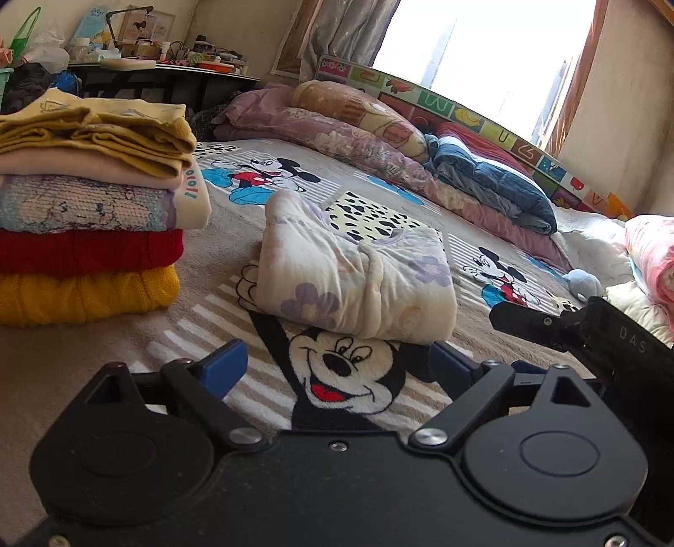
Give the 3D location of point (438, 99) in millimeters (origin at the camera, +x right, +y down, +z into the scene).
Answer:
(477, -825, 1285)

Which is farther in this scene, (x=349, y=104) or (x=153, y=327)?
(x=349, y=104)

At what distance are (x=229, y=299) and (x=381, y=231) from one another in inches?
15.29

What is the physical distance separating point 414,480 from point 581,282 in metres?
1.049

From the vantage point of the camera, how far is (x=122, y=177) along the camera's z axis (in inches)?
6.30

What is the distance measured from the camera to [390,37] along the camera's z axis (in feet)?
4.110

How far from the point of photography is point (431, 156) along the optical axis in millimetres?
1058

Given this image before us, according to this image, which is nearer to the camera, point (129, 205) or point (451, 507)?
point (451, 507)

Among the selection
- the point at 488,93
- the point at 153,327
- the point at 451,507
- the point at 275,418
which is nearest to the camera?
the point at 451,507

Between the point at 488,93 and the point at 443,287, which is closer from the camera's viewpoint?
the point at 443,287

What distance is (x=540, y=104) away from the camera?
1.270 metres

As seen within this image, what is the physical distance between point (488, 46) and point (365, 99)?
837 mm

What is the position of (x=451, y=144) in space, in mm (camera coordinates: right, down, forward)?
(429, -485, 1069)

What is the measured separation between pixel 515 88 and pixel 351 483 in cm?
185.1

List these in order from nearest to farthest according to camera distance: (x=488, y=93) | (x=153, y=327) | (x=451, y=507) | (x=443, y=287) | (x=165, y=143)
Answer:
1. (x=451, y=507)
2. (x=165, y=143)
3. (x=153, y=327)
4. (x=443, y=287)
5. (x=488, y=93)

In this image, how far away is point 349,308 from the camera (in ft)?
0.975

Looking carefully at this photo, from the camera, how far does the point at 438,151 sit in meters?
1.047

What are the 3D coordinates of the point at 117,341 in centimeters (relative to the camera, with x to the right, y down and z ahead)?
(-18.0, 5.7, 20.5)

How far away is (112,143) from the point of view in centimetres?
14.5

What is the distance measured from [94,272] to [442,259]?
0.364 meters

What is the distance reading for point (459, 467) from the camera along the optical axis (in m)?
0.051

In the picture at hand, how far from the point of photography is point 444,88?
1369 mm

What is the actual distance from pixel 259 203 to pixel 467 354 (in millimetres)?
414
